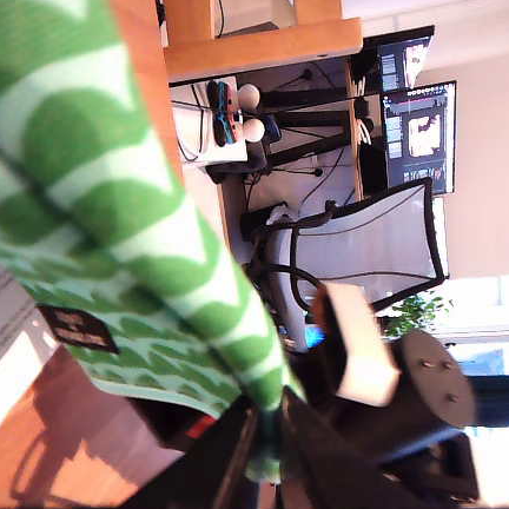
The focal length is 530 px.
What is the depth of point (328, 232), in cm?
215.1
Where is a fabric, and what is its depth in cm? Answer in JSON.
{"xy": [10, 126], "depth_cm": 8.7}
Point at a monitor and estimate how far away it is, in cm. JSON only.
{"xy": [421, 114], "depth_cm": 290.0}
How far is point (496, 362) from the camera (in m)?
4.01
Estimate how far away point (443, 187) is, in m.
3.06
